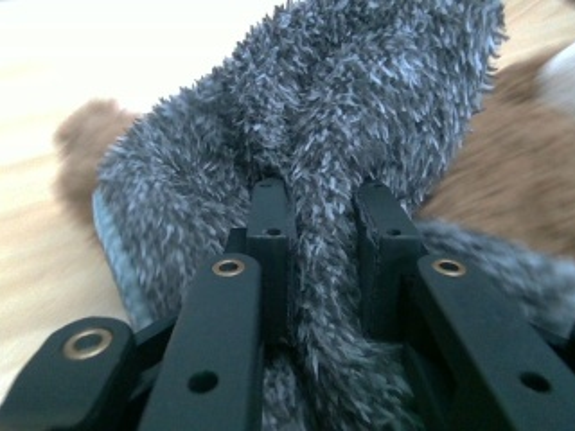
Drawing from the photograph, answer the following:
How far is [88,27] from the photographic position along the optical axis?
0.957 ft

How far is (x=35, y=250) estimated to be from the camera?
0.191m

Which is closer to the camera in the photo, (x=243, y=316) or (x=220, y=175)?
(x=243, y=316)

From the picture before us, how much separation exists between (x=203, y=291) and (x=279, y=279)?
0.019 metres

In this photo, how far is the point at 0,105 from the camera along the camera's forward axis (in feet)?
0.783

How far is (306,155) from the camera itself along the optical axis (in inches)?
3.96

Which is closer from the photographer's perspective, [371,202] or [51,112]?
[371,202]

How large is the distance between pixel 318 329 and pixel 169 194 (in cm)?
5.3

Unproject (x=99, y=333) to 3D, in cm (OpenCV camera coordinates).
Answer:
(-3.0, 1.9, 6.2)

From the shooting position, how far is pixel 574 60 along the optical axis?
0.667 feet

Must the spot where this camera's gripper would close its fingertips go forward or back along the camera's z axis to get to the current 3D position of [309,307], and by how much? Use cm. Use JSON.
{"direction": "back", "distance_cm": 2.1}

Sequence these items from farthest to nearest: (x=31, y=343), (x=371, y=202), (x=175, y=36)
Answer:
(x=175, y=36)
(x=31, y=343)
(x=371, y=202)

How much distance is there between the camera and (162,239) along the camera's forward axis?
102 millimetres

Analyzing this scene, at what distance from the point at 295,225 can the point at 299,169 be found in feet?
0.050

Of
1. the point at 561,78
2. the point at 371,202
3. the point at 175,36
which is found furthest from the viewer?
the point at 175,36

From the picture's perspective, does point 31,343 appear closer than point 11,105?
Yes

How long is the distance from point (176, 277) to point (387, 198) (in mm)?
56

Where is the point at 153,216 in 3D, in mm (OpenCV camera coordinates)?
(-35, 0, 103)

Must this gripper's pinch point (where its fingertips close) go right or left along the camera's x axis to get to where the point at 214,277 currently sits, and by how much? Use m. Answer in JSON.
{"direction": "left", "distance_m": 0.020}

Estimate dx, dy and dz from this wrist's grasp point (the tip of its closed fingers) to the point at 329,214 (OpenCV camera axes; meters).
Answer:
(0.004, 0.004, -0.013)

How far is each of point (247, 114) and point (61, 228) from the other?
13.9cm

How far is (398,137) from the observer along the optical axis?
10.3 cm

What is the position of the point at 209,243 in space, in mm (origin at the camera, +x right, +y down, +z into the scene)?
(-20, 7, 101)

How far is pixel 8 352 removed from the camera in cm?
16.5

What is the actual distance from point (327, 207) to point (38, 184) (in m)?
0.187

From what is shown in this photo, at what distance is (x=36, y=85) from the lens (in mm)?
252

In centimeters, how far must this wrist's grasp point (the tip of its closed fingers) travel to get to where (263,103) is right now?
3.1
